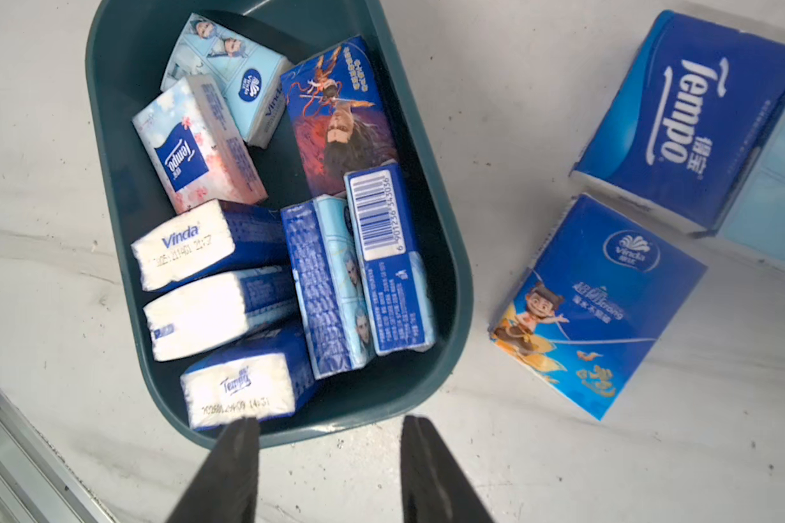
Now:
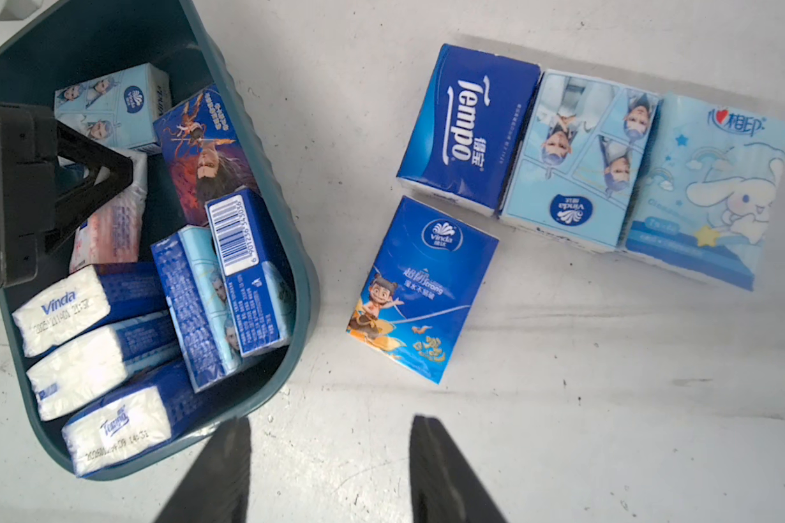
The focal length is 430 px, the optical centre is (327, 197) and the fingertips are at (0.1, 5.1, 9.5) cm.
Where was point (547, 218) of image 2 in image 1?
out of view
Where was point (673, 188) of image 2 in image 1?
out of view
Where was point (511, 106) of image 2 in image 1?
[756, 101]
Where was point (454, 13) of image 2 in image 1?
out of view
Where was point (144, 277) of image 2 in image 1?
[262, 222]
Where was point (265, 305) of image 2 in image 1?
[409, 302]
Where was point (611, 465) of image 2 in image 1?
out of view
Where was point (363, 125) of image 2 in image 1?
[526, 99]
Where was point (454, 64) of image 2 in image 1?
[678, 38]
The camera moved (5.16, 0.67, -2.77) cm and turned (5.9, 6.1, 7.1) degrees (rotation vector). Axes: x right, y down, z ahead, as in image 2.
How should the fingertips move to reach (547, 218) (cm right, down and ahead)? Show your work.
Match in image 1: out of view, so can't triangulate
Estimated depth ≈ 20.5 cm
Right of the camera = (x − centre x) × depth / focal length = (547 − 327) × 20.5 / 430 = 10.5 cm
Down from the camera = (y − centre y) × depth / focal length = (218 − 197) × 20.5 / 430 = 1.0 cm
Offset = (right, down, depth) − fingertips = (10.5, 1.0, 20.5) − (0.1, 5.1, 9.5) = (10.4, -4.1, 11.0) cm
Would the fingertips close on that exact spot? no
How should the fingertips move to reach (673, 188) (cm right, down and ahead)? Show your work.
Match in image 1: out of view, so can't triangulate
Estimated depth ≈ 19.1 cm
Right of the camera = (x − centre x) × depth / focal length = (673 − 327) × 19.1 / 430 = 15.4 cm
Down from the camera = (y − centre y) × depth / focal length = (188 − 197) × 19.1 / 430 = -0.4 cm
Offset = (right, down, depth) − fingertips = (15.4, -0.4, 19.1) − (0.1, 5.1, 9.5) = (15.3, -5.5, 9.6) cm
Would the fingertips close on that exact spot? no
